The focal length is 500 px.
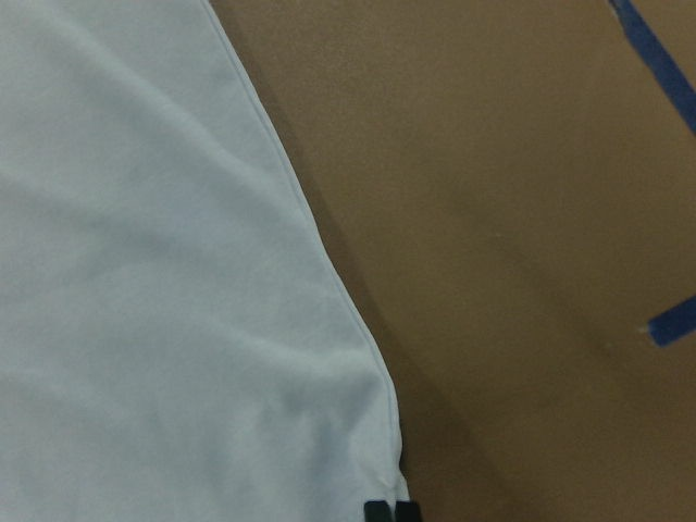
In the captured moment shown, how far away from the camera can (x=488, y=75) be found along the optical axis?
19.7cm

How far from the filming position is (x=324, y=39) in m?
0.204

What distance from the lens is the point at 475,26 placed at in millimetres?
201

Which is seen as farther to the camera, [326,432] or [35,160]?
[35,160]

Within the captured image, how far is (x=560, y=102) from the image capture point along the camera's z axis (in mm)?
193

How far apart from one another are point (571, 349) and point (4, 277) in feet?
0.699

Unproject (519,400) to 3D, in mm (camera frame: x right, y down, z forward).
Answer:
(59, 49, 175)

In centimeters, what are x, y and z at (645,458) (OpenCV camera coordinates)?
(10.0, 6.7, 16.9)

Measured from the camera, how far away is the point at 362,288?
0.606ft

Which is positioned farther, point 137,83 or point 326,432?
point 137,83

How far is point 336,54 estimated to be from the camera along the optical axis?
202 mm

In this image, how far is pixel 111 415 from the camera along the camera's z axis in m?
0.181

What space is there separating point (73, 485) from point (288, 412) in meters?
0.081

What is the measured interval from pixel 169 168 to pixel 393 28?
0.345 feet

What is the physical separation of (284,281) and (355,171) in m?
0.050

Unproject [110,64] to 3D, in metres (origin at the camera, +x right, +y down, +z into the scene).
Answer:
(-0.098, -0.080, 0.206)

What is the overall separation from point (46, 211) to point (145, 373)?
0.250 ft

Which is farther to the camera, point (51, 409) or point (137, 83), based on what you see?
point (137, 83)

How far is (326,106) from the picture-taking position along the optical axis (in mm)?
198

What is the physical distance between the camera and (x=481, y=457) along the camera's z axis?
17.2cm

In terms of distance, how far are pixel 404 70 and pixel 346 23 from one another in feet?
0.103
